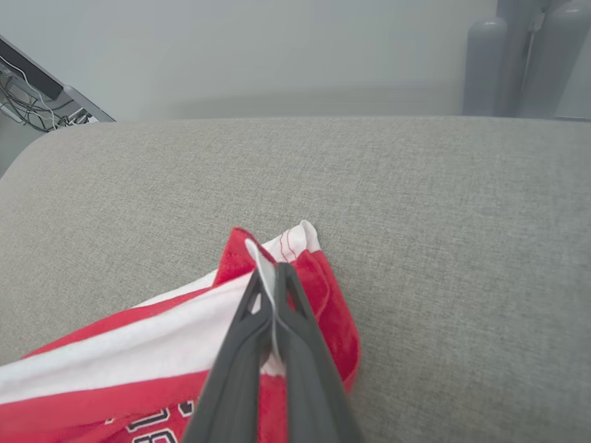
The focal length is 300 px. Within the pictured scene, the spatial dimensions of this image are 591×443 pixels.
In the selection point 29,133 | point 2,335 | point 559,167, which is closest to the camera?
point 559,167

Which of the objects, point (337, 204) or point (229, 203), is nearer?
point (337, 204)

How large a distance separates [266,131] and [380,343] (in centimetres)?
17.0

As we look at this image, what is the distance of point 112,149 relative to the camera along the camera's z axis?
310 mm

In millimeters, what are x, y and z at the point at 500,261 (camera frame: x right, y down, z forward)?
(87, 17, 133)

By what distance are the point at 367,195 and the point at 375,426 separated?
0.366ft

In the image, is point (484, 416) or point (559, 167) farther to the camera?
point (559, 167)

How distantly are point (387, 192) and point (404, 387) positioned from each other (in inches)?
3.79

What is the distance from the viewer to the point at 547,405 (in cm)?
10.3

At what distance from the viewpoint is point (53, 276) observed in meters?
0.242

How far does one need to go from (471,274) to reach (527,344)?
32 millimetres

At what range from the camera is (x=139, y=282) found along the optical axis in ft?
0.648

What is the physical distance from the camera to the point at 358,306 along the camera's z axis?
0.463 feet

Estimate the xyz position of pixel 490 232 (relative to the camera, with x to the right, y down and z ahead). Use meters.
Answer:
(0.087, 0.005, 0.141)

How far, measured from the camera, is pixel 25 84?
3.703 ft

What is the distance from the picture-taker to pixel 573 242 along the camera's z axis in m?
0.129

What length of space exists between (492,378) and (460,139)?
0.122 meters

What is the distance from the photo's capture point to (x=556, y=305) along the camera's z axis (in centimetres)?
11.8

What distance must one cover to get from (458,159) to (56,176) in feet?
1.322

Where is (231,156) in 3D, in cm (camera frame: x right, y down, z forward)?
(-4.9, -4.9, 23.1)

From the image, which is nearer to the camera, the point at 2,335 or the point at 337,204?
the point at 337,204

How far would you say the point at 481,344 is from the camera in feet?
0.390

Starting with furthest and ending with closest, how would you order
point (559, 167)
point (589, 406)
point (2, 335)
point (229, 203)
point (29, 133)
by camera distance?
1. point (29, 133)
2. point (2, 335)
3. point (229, 203)
4. point (559, 167)
5. point (589, 406)
